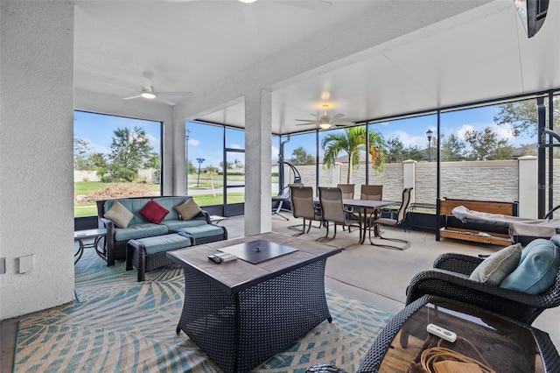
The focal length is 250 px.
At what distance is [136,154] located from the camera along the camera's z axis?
238 inches

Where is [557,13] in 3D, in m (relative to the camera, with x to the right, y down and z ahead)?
(2.69, -1.67, 2.46)

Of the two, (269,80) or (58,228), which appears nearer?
(58,228)

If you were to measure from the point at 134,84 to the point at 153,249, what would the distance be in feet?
11.2

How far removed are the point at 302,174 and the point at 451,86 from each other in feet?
17.2

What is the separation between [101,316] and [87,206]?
4151mm

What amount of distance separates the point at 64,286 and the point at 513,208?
6.91 metres

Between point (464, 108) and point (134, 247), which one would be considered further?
point (464, 108)

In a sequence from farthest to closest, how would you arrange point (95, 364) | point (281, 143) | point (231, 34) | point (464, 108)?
point (281, 143)
point (464, 108)
point (231, 34)
point (95, 364)

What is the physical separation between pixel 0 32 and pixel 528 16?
3.65 meters

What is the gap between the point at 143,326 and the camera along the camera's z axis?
212cm

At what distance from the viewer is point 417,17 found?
2262 mm

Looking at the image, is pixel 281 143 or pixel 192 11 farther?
pixel 281 143

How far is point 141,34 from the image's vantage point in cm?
311

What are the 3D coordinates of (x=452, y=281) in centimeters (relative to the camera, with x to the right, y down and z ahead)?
(109, 60, 161)

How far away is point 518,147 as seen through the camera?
196 inches

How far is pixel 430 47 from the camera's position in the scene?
311cm

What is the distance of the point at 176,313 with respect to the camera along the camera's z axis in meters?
2.32

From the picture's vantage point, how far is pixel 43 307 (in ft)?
7.74

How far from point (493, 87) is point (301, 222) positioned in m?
5.00

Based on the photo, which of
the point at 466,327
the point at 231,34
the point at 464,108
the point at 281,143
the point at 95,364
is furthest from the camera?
the point at 281,143

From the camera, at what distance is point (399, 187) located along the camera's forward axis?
6.68 meters

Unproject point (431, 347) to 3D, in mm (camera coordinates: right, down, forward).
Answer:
(673, 712, 1126)
